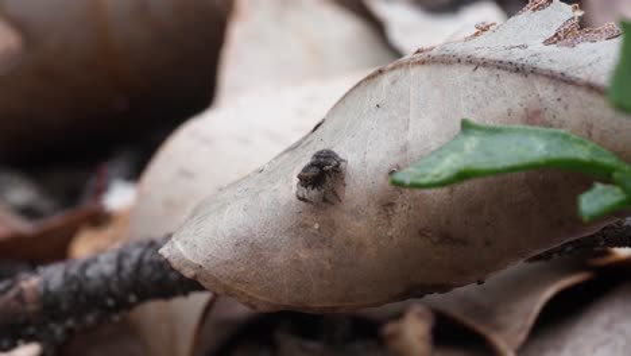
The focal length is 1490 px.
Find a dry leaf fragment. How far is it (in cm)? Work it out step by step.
Location: (510, 300)
Opposite edges: (455, 318), (592, 273)
Span in pixels = √((592 − 455)² + (318 − 273)²) = 144 px
True span ≈ 1.5 cm
Distance = focal length × true span ÷ span in pixels = 1490 × 1.5 ÷ 144 = 15.5 cm
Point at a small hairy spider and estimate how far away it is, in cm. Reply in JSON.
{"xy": [320, 169], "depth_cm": 12.7}
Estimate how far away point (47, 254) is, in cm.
19.7
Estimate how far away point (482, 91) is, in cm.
12.8
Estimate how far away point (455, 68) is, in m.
0.131
